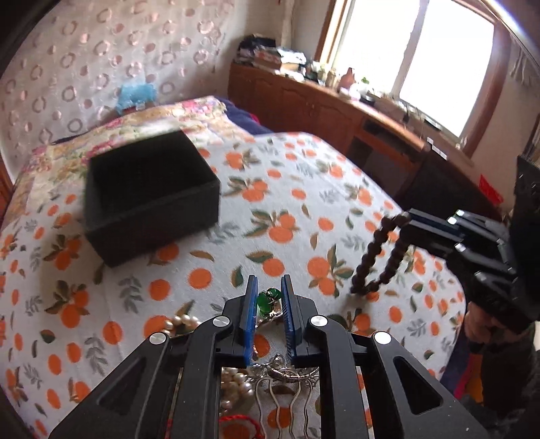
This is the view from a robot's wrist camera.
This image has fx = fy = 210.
Does the point at <358, 217> fall at a range of less than 70 centimeters from the camera? Answer yes or no.
Answer:
yes
What's the 3D distance the point at <410, 260> to the point at <275, 123>?
Answer:
166.4 centimeters
depth of the point at <326, 357>
Answer:
6.0 centimeters
Relative to the camera, is the point at <353, 188> farther off than the point at <186, 183>? Answer yes or no.
Answer:
yes
